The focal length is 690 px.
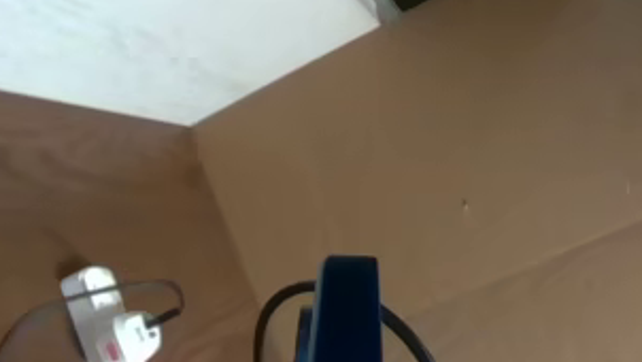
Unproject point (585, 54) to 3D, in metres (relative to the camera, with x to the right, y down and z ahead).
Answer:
(0.365, -0.175, 0.939)

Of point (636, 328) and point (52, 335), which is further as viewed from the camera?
point (636, 328)

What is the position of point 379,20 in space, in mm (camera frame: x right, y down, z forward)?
(87, -237, 1015)

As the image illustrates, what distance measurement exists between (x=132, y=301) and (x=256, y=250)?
31.4 centimetres

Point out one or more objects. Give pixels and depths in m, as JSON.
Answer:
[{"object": "phone", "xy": [345, 316], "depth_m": 0.083}, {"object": "brown cardboard wall", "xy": [613, 169], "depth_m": 0.929}]

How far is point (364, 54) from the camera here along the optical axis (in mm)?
1036

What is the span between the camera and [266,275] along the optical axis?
108.2cm

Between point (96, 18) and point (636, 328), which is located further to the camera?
point (636, 328)

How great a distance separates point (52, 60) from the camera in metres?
0.715

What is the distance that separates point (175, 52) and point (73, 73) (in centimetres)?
12.1

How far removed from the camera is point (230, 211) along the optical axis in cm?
110.2

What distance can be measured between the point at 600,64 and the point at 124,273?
67.8 cm

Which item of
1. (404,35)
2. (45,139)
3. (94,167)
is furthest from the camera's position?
(404,35)

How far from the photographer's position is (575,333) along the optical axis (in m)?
0.943

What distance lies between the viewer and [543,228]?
958 millimetres

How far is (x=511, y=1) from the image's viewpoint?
38.22 inches

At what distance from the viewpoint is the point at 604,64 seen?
36.71 inches

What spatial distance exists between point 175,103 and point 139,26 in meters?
0.289
